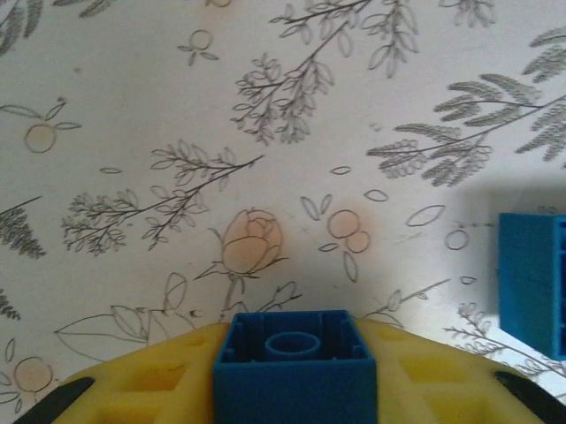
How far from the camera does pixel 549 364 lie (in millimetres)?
97

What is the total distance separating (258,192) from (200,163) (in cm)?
1.8

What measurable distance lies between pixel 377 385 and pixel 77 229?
86 mm

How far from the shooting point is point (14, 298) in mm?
96

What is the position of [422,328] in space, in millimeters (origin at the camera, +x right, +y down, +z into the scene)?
(38, 33, 96)

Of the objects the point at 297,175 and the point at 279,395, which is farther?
the point at 297,175

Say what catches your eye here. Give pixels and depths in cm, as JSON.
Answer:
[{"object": "small blue lego", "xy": [291, 362], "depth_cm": 6.8}]

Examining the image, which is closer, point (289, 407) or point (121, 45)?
point (289, 407)

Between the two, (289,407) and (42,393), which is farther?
(42,393)

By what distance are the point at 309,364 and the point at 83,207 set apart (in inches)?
2.91

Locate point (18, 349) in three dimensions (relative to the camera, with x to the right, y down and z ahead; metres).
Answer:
(-0.076, 0.039, 0.096)

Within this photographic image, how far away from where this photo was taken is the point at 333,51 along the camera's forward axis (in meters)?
0.094

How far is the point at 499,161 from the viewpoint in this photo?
95 millimetres

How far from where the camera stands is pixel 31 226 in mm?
95

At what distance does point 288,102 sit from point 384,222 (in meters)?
0.042

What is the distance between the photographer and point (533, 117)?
3.73 inches

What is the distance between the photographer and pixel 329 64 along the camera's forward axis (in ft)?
0.309

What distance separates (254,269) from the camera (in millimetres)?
96
